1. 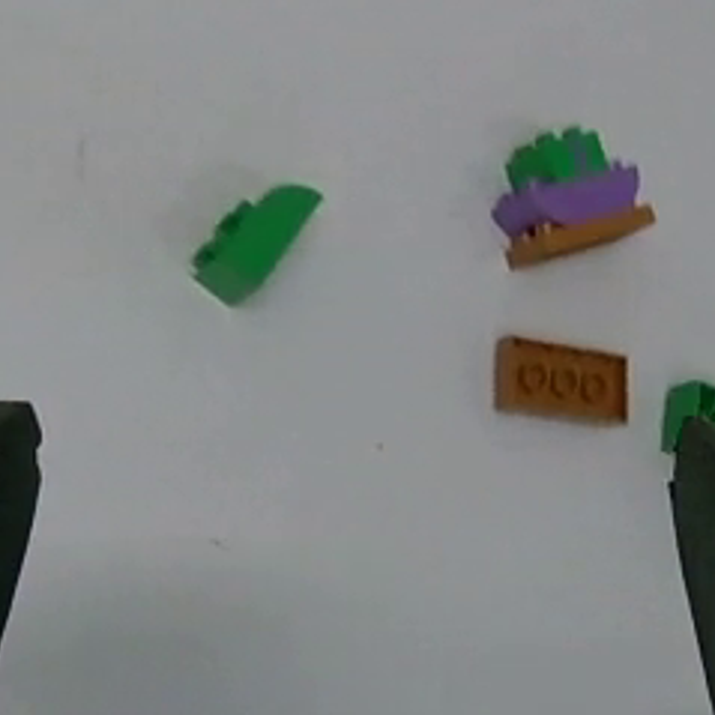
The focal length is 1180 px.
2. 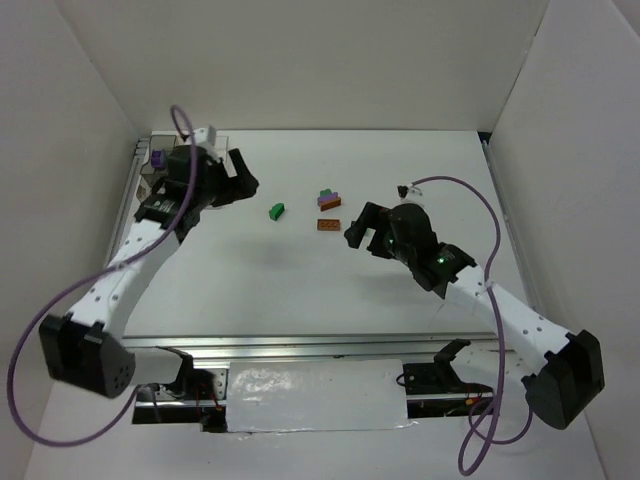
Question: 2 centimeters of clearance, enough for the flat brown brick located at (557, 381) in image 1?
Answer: No

